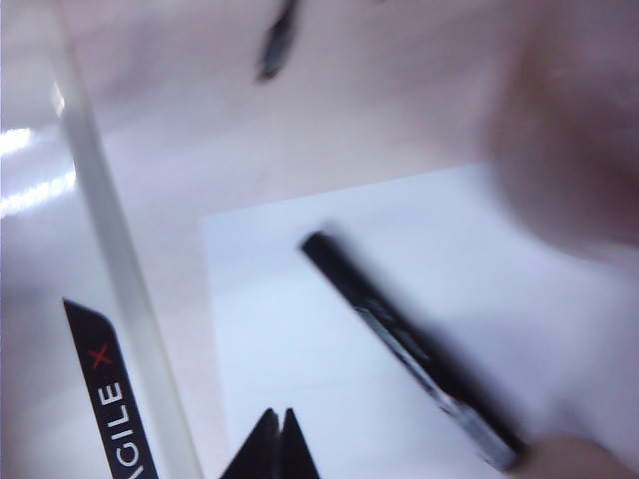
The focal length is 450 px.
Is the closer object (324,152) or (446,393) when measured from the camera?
(446,393)

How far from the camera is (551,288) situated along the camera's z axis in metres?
0.22

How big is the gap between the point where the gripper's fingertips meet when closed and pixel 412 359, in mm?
130

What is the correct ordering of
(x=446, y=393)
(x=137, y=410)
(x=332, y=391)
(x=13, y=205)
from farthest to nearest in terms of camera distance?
(x=13, y=205), (x=137, y=410), (x=332, y=391), (x=446, y=393)

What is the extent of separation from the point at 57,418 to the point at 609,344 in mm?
299

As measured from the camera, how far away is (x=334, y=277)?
0.743 feet

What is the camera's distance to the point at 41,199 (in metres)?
0.28

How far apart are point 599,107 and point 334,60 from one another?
0.13 meters

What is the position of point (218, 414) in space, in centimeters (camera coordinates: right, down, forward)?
(-5.8, 9.6, 24.7)

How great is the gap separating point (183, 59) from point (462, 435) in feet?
0.83

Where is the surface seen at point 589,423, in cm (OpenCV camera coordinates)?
(12.1, 8.5, 20.9)

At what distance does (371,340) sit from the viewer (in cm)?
23.2

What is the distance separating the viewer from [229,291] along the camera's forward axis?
24.9 centimetres

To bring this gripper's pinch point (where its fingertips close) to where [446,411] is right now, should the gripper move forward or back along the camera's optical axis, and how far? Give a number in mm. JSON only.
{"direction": "forward", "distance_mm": 117}

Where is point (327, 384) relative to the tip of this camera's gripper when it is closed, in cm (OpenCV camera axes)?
(1.0, 3.9, 13.9)

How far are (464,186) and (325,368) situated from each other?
0.12m

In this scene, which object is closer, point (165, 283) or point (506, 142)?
point (506, 142)

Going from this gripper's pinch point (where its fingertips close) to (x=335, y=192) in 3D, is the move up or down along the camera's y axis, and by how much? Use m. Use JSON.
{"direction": "up", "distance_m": 0.062}

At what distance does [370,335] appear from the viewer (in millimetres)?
232

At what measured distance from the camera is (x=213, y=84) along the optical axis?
25.9 centimetres

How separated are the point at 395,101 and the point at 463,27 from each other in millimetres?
49

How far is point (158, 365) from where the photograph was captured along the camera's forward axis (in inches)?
10.07

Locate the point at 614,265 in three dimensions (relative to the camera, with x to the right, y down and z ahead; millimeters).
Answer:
(134, 13, 211)

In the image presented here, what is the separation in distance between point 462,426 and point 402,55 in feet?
0.61

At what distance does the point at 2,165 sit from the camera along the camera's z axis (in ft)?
0.93

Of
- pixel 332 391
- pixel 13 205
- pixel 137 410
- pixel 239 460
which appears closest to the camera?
pixel 239 460

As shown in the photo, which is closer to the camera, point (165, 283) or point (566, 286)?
point (566, 286)
